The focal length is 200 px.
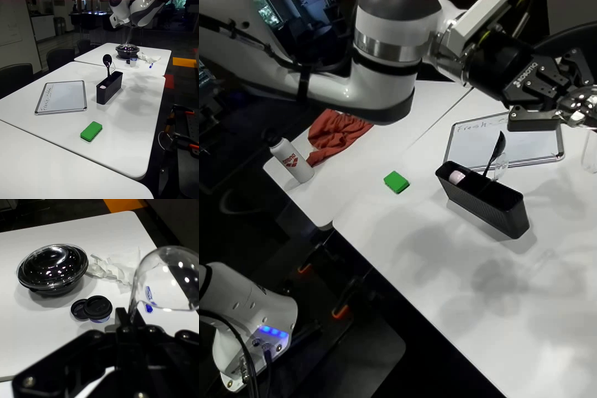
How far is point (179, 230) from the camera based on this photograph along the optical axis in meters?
1.83

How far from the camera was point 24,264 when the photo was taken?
26.56 inches

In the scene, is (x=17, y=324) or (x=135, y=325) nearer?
(x=135, y=325)

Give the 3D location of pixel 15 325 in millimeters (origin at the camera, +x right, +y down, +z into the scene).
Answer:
(-270, 88, 642)

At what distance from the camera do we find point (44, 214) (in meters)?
2.89

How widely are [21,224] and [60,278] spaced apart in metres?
2.49

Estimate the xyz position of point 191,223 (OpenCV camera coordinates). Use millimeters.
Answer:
(702, -576, 1600)

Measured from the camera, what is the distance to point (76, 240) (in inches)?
38.27

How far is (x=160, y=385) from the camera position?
0.284 ft

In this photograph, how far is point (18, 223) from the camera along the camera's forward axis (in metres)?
2.77

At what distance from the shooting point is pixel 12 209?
292.7 centimetres

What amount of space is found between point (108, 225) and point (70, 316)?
610 millimetres

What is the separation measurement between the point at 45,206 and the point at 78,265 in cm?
286.0

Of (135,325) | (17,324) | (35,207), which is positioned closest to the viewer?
(135,325)

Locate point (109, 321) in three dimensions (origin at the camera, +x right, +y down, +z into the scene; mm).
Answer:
(29, 71, 615)

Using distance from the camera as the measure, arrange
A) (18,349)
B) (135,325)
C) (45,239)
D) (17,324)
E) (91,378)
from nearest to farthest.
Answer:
(91,378) < (135,325) < (18,349) < (17,324) < (45,239)

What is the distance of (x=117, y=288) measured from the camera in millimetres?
716

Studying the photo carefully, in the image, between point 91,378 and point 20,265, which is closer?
point 91,378

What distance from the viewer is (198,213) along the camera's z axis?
1480mm

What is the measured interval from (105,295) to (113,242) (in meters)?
0.34

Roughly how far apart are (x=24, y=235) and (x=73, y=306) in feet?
2.12

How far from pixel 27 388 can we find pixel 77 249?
2.254 ft

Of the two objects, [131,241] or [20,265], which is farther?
[131,241]
